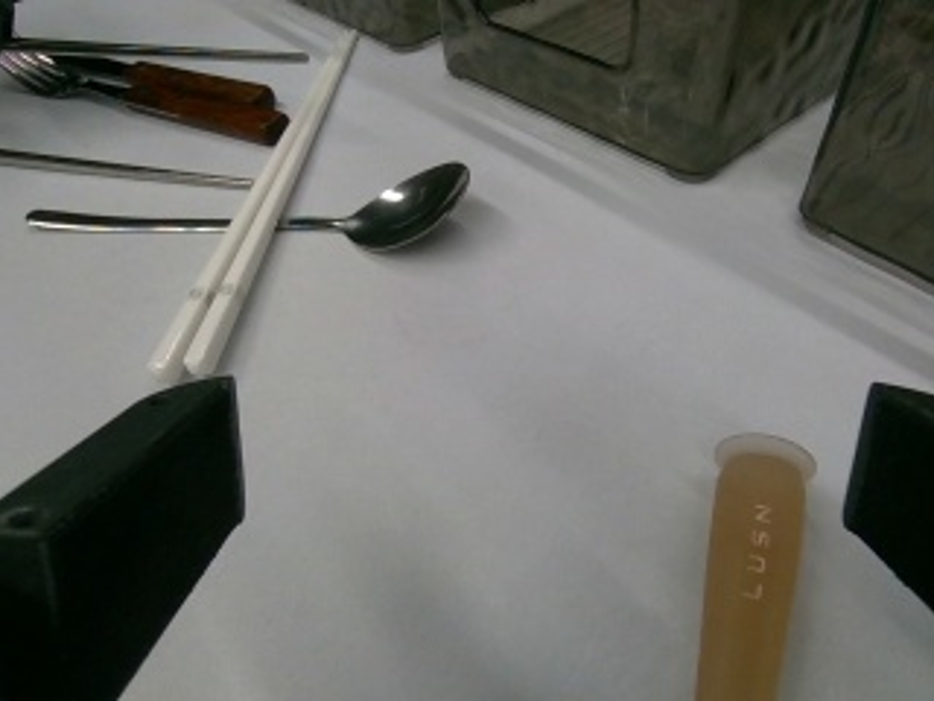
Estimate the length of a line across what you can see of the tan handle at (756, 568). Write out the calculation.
Physical size: about 1.7 cm
Edges: (709, 564), (799, 572)
Size in pixels = sqrt((799 - 709)^2 + (572 - 564)^2) = 90 px
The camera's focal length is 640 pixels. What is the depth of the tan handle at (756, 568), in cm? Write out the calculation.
Depth = focal length * physical size / size in pixels = 640 * 1.7 / 90 = 12.1 cm
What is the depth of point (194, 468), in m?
0.076
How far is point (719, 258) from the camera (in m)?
0.198
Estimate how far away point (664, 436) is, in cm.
15.8
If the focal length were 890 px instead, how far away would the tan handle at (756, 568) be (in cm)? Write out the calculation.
Depth = focal length * physical size / size in pixels = 890 * 1.7 / 90 = 16.8 cm
